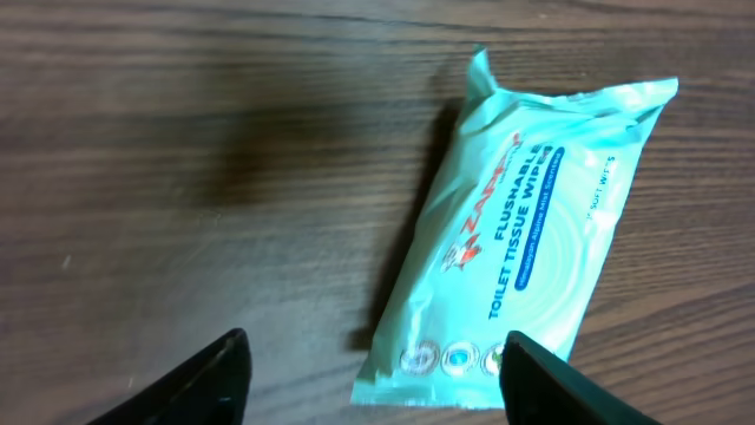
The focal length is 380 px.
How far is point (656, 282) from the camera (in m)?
0.17
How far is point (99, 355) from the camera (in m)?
0.14
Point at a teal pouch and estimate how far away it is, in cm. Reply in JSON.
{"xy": [523, 208], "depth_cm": 12.1}
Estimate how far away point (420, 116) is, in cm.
13.3
